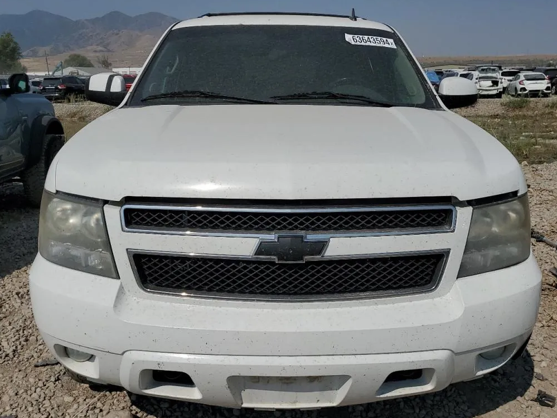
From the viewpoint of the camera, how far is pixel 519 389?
2.68 m

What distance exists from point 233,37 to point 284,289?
6.59 feet

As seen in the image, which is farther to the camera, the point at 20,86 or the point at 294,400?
the point at 20,86

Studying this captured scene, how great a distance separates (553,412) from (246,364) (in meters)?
1.57

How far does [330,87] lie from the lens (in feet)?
10.3

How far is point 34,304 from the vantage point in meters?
2.16

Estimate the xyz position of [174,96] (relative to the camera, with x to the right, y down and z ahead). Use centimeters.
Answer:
(-57, -61, 309)

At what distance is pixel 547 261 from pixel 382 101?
2356 mm

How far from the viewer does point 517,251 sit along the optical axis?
84.3 inches

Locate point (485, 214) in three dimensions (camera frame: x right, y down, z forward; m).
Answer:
(0.79, 0.02, 2.06)

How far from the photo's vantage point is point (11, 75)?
18.1 ft

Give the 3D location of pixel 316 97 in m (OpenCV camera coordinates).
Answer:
(0.21, -0.60, 3.01)

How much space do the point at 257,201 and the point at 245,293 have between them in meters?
0.34

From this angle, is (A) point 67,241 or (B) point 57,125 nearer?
(A) point 67,241

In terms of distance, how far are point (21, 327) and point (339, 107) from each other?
2.34 meters

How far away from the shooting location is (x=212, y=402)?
2030 mm

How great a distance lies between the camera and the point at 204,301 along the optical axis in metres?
1.99

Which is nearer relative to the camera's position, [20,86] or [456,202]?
[456,202]

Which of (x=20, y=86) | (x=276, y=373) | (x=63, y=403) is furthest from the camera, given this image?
(x=20, y=86)

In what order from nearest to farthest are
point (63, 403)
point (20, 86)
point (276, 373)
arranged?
point (276, 373) < point (63, 403) < point (20, 86)

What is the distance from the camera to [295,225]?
193cm

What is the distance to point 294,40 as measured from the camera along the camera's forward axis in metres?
3.40

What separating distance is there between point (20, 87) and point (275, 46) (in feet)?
11.0
